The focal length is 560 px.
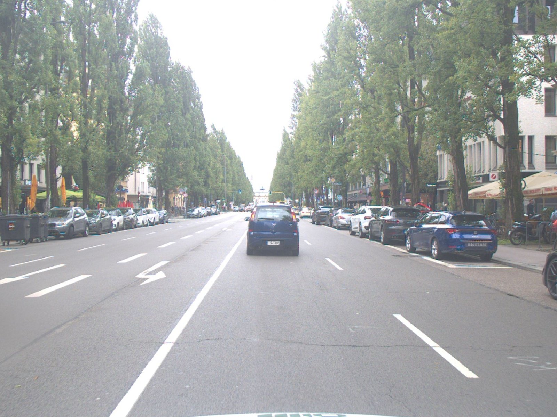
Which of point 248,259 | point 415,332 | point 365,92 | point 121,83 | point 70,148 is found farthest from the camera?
point 121,83

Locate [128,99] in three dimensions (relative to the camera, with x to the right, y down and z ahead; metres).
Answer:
(-15.13, -10.55, 56.65)

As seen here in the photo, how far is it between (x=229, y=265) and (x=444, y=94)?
1620 cm

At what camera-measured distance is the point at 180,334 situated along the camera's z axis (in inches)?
264

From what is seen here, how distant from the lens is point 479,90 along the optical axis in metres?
20.1

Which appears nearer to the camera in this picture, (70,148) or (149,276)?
(149,276)

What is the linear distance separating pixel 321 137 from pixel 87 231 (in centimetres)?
5102

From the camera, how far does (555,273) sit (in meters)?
9.94

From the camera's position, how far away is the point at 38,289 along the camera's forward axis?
10.5 meters

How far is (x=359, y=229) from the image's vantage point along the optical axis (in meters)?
29.6

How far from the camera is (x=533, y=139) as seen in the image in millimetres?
42509

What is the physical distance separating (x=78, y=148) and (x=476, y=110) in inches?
1223

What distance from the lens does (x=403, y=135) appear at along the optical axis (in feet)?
135

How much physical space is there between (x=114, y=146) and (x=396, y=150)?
98.8 ft

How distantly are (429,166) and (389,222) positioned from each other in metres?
37.9

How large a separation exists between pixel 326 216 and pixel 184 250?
30.3 m

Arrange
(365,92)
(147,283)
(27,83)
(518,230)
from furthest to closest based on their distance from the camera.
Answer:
(365,92), (27,83), (518,230), (147,283)

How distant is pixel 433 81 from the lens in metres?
22.9

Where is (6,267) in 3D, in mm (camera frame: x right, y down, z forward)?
(-7450, 1539, 15323)

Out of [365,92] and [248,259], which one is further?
[365,92]

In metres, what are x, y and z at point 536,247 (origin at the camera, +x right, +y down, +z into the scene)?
(9.58, 1.37, 20.98)

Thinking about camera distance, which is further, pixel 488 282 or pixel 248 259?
pixel 248 259

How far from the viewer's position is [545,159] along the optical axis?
4229 cm
